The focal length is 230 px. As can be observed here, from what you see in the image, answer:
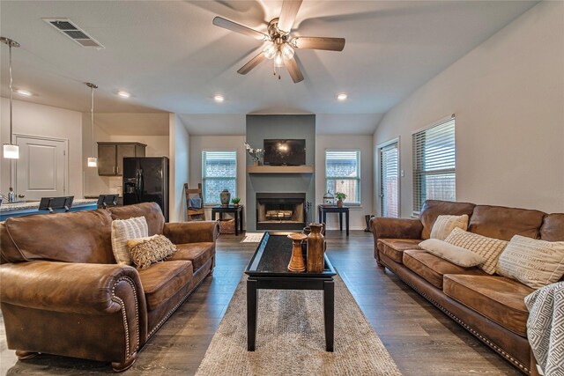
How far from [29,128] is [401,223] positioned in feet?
22.7

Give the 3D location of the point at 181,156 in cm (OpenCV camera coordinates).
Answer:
(-238, -76, 544)

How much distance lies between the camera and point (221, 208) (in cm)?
532

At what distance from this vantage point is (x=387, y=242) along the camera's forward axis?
2.81 metres

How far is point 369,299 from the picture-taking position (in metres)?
2.28

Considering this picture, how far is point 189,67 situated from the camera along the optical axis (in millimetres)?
3131

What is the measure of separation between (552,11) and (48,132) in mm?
7616

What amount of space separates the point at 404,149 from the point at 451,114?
1227mm

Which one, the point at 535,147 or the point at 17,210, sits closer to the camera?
the point at 535,147

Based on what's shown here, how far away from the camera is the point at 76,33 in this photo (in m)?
2.40

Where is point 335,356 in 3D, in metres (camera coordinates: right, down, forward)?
(0.36, 1.12, 1.52)

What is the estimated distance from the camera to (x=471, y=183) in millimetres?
2850

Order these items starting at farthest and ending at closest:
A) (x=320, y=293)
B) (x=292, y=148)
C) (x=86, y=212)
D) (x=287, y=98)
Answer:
(x=292, y=148) → (x=287, y=98) → (x=320, y=293) → (x=86, y=212)

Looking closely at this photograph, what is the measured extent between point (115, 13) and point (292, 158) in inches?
148

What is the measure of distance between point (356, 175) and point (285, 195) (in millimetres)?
1916

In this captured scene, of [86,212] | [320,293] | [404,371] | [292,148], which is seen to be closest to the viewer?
[404,371]

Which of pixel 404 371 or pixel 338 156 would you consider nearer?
pixel 404 371

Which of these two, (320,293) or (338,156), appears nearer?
(320,293)

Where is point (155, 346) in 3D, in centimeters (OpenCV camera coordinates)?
(-90, 113, 162)

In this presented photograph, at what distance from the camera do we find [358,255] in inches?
144

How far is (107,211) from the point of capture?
86.9 inches

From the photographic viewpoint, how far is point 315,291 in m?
2.44

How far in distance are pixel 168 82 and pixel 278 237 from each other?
9.72ft
